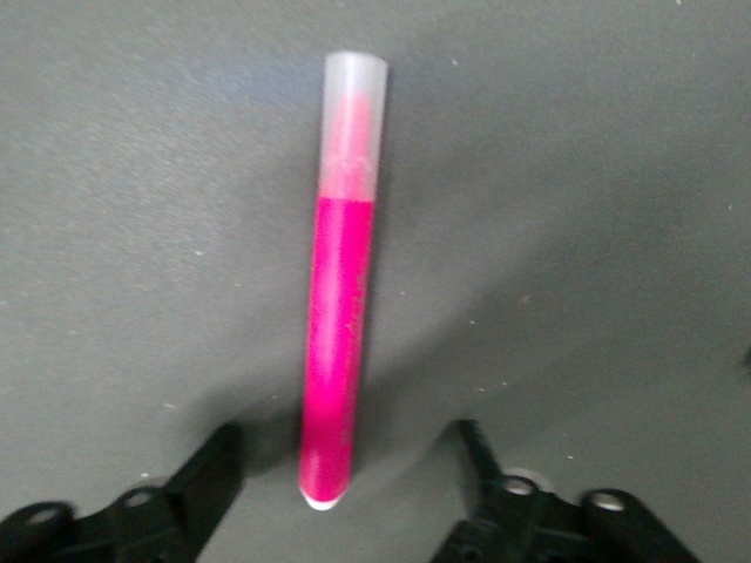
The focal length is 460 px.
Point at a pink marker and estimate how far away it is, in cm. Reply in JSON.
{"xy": [356, 75], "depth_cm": 11.6}
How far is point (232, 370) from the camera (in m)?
0.143
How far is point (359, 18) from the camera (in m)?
0.119
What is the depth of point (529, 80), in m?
0.125
